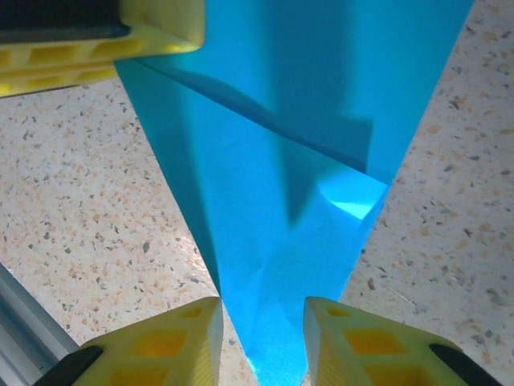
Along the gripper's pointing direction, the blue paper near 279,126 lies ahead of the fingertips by five centimetres.
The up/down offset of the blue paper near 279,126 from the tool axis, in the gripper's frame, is four centimetres up.
